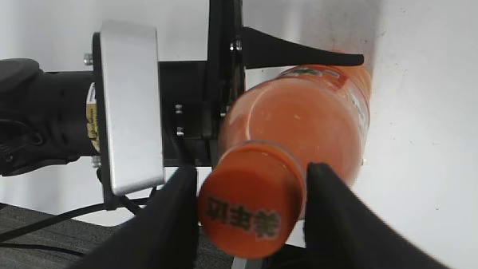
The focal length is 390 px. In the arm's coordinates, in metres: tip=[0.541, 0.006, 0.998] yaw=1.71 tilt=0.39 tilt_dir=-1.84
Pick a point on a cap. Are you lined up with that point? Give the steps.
Cap: pixel (251, 211)
Going straight down, the gripper lands at: (253, 194)
Error right in the image ≈ 0.005 m
Error up in the image ≈ 0.003 m
Image right, in the arm's axes = (cos(yaw), sin(yaw)) = (cos(1.71), sin(1.71)) = (-0.139, 0.990)
Image up, in the arm's axes = (-sin(yaw), cos(yaw)) = (-0.990, -0.139)
Move = error right × image right + error up × image up = 0.005 × (-0.139, 0.990) + 0.003 × (-0.990, -0.139) = (-0.004, 0.005) m
Goal = tip + move = (0.541, 0.006) + (-0.004, 0.005) = (0.537, 0.011) m
Distance to move = √((-0.004)² + 0.005²) = 0.006 m
Lined up (within 0.02 m)? 0.006 < 0.02, so yes
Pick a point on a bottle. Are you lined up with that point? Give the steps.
Bottle: pixel (311, 112)
Going straight down, the gripper lands at: (253, 194)
Error right in the image ≈ 0.011 m
Error up in the image ≈ 0.019 m
Image right, in the arm's axes = (cos(yaw), sin(yaw)) = (cos(1.71), sin(1.71)) = (-0.139, 0.990)
Image up, in the arm's axes = (-sin(yaw), cos(yaw)) = (-0.990, -0.139)
Move = error right × image right + error up × image up = 0.011 × (-0.139, 0.990) + 0.019 × (-0.990, -0.139) = (-0.020, 0.008) m
Goal = tip + move = (0.541, 0.006) + (-0.020, 0.008) = (0.521, 0.014) m
Distance to move = √((-0.020)² + 0.008²) = 0.022 m
Lined up (within 0.02 m)? 0.022 ≥ 0.02, so no
